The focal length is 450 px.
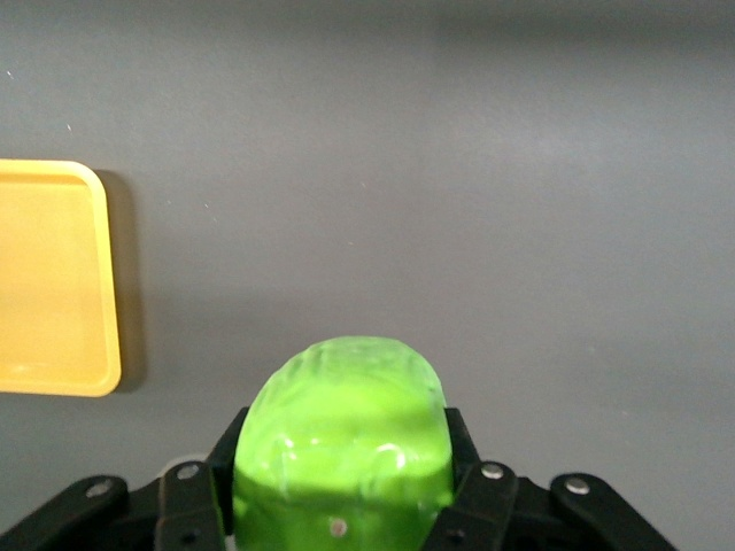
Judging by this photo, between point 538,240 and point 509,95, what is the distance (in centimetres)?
14.9

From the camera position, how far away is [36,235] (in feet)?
1.63

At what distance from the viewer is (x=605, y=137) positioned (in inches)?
17.32

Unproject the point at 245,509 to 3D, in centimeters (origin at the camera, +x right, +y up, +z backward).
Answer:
(-2.9, -5.4, -10.4)

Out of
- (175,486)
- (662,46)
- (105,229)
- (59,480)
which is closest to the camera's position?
(175,486)

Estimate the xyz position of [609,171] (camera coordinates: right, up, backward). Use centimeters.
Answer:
(24.2, 10.7, -44.7)

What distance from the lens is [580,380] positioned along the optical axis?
1.619 feet

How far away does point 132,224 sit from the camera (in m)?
0.49

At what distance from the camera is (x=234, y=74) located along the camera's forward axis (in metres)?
0.45

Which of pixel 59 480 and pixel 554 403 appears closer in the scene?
pixel 554 403

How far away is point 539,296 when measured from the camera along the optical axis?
477mm

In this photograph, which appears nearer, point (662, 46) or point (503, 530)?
point (503, 530)

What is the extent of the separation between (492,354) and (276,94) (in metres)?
0.36

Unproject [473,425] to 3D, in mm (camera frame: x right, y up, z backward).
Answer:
(119, -171, -512)

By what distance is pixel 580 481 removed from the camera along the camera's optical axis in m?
0.10

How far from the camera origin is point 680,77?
1.395 feet

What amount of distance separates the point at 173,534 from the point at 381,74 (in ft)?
1.44

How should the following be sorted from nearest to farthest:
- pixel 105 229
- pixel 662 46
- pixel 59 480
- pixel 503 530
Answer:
pixel 503 530 < pixel 662 46 < pixel 105 229 < pixel 59 480

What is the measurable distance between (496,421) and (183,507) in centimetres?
46.7

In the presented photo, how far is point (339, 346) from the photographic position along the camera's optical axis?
0.13m

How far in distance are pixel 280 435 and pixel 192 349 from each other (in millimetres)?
455

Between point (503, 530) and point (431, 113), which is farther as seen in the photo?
point (431, 113)

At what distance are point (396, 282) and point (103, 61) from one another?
0.38 meters
